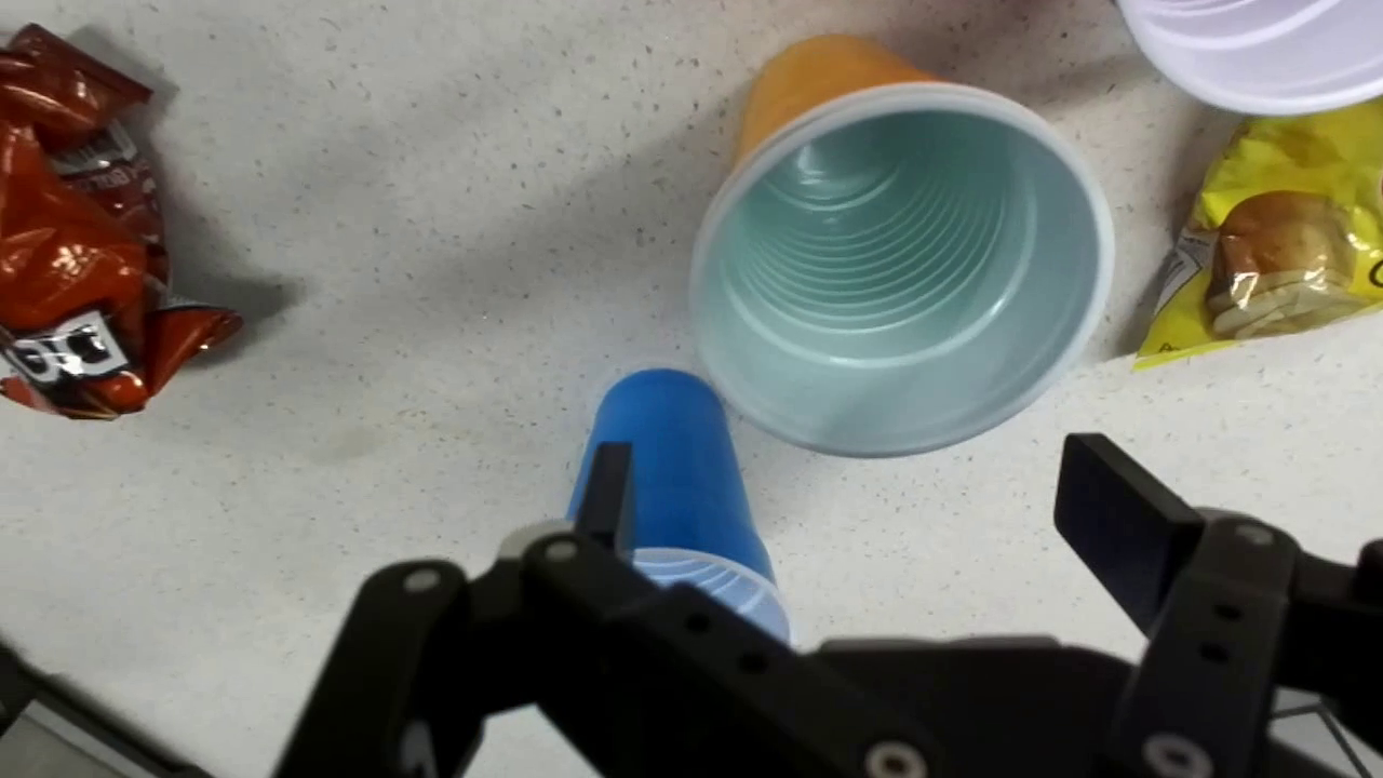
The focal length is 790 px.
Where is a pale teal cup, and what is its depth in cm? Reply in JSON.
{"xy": [885, 271], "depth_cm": 23.9}
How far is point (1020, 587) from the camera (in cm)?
41.2
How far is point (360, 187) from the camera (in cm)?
28.6
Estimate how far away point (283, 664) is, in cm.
46.0
